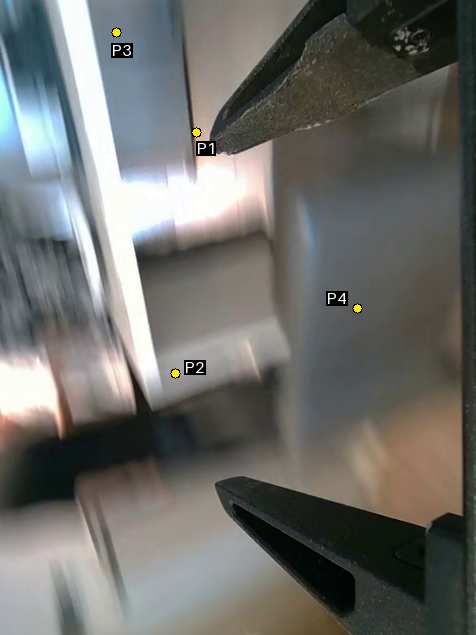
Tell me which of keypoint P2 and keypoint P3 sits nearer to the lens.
keypoint P2

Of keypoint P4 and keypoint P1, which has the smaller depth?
keypoint P4

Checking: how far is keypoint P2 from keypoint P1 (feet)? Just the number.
6.0

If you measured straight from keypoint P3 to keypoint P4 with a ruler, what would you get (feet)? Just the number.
7.5

